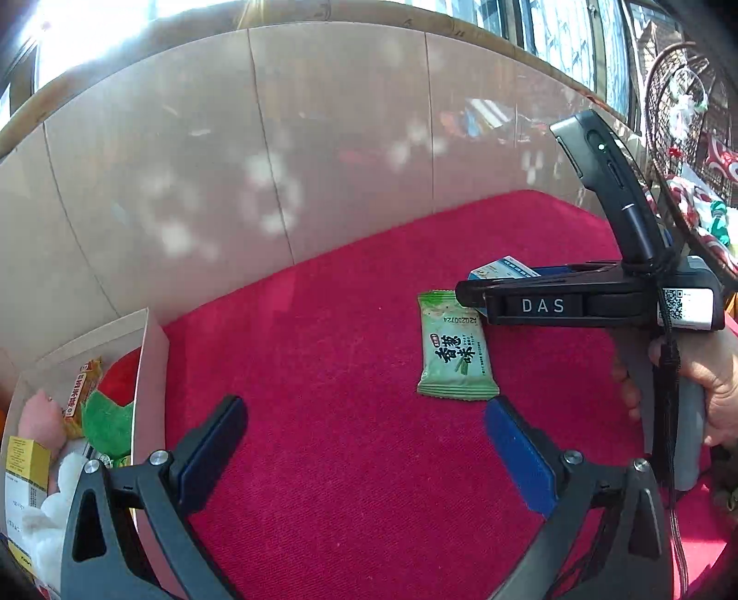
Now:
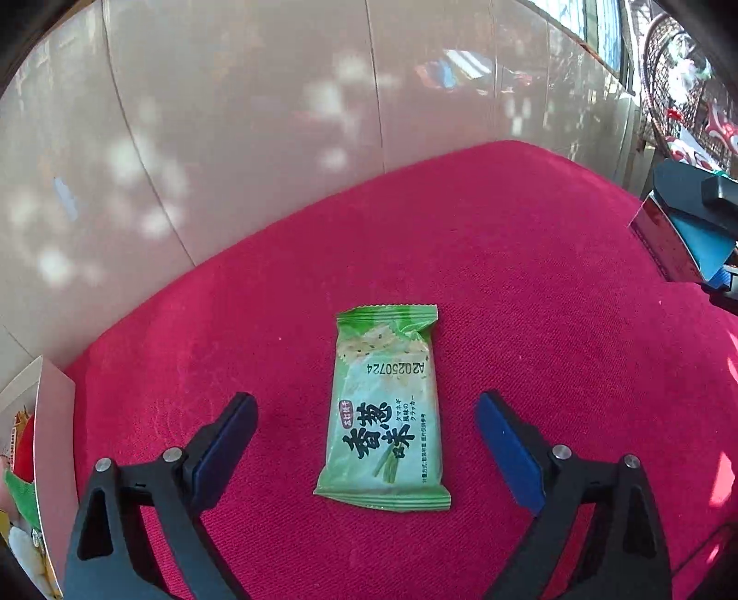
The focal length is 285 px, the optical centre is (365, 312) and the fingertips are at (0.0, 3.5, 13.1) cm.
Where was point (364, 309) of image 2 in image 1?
[436, 292]
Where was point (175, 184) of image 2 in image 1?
[294, 198]
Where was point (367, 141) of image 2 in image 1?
[420, 181]
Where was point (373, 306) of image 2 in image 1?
[442, 291]
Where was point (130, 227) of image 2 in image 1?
[253, 222]
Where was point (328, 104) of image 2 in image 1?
[394, 146]
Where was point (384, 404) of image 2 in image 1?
[456, 337]
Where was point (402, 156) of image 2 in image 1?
[443, 196]
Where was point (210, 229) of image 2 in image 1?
[311, 237]
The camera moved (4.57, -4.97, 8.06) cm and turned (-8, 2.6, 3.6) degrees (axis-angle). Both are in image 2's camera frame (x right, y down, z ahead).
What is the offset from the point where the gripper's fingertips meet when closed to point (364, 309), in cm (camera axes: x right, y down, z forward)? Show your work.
In image 1: (436, 292)
Lens distortion: small
Corrected for the turn = (436, 292) rotated by (8, -2.6, -3.6) degrees = (421, 248)
Disparity in y = 248 - 309 = -61 px
Pixels from centre = 248 - 312 = -64 px
Depth = (focal length * move down - pixels from centre * move ahead) / disparity = (285 * (-4.97) - (-64) * 8.06) / (-61) = (-1416.45 - (-515.84)) / (-61) = -900.61 / (-61) = 14.8 cm
Right of the camera = (x - centre x) * depth / focal length = (364 - 365) * 14.8 / 285 = -0.1 cm
Down from the camera = (y - centre y) * depth / focal length = (309 - 312) * 14.8 / 285 = -0.2 cm
From the fingertips = (right, down, depth) - fingertips = (-0.1, -0.2, 14.8) - (0.0, 3.5, 13.1) = (-0.1, -3.7, 1.7) cm
Between the fingers? no
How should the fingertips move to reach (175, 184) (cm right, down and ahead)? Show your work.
In image 1: (294, 198)
Lens distortion: too large to triangulate
Estimated depth ~ 15.3 cm
Right of the camera ~ -13.4 cm
Down from the camera ~ -9.0 cm
From the fingertips = (right, down, depth) - fingertips = (-13.4, -9.0, 15.3) - (0.0, 3.5, 13.1) = (-13.4, -12.5, 2.2) cm
Between the fingers? no
